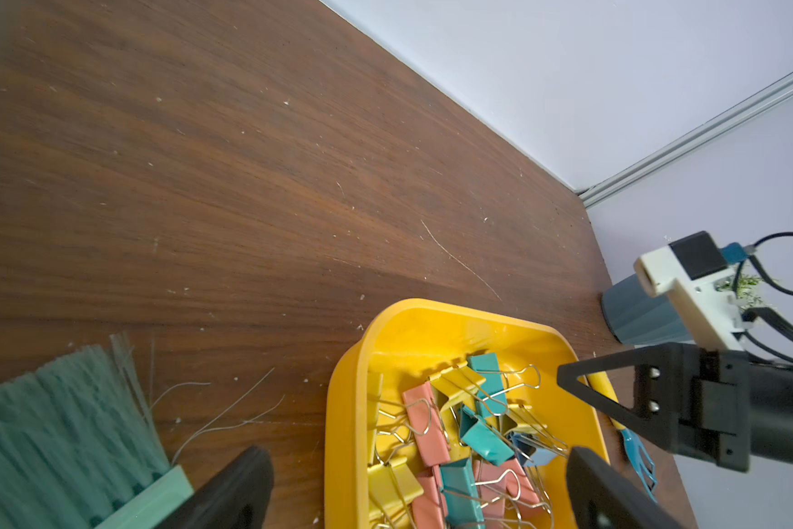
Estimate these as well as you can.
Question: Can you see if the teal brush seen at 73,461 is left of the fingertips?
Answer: yes

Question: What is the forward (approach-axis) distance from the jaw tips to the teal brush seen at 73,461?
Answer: 1.7 centimetres forward.

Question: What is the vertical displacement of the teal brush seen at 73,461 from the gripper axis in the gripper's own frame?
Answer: You need 3.0 centimetres down.

